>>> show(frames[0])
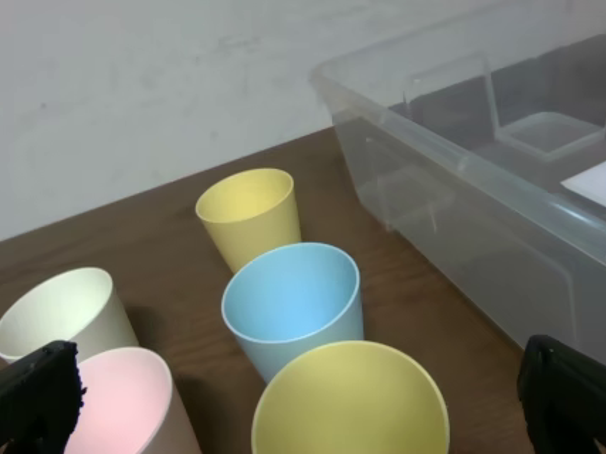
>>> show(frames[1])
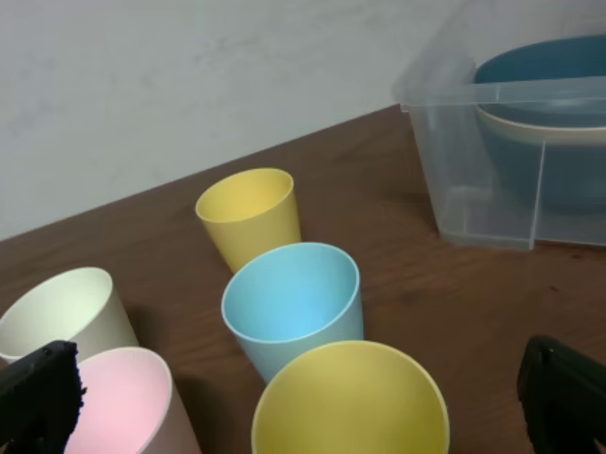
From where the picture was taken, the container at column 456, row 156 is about 34 cm away.
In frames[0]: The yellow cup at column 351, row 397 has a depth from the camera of 22 cm.
